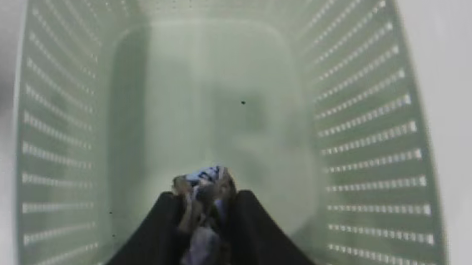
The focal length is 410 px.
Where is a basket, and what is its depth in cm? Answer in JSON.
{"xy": [63, 142], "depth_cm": 19.2}
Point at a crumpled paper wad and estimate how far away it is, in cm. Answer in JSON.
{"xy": [204, 242], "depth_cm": 9.7}
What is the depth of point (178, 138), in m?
0.243
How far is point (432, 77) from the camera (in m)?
0.269
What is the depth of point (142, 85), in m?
0.249
